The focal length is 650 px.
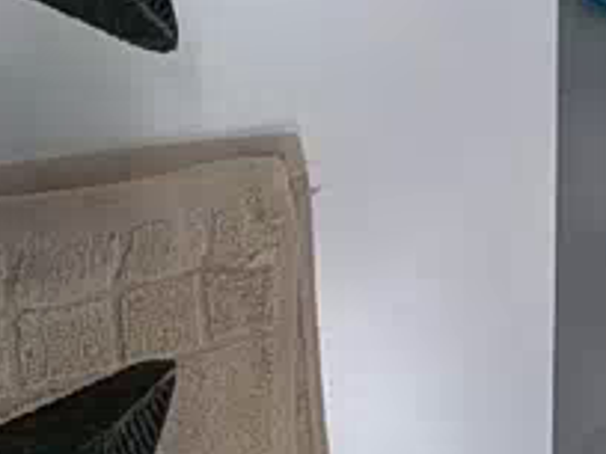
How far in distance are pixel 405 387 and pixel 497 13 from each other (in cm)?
20.0

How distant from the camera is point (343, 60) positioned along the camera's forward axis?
0.274 metres

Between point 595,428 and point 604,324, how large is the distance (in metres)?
0.382

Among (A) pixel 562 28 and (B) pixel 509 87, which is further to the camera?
(A) pixel 562 28

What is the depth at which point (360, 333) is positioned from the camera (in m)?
0.307

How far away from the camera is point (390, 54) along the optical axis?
28.7 centimetres

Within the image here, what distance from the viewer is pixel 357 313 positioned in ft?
0.998

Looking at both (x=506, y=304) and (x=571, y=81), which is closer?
(x=506, y=304)

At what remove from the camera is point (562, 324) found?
1.873 metres

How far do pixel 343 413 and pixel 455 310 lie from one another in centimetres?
8.3

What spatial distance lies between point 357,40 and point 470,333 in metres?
0.174

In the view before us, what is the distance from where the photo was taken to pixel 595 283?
1955 millimetres

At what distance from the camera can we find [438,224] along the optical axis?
32.3cm

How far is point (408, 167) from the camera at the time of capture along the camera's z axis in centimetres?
30.5

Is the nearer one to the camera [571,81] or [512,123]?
[512,123]

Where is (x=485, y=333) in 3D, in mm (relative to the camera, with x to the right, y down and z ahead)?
(105, 62, 359)

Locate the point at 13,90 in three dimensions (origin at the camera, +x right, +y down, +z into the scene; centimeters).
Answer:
(-8.6, -4.2, 21.3)
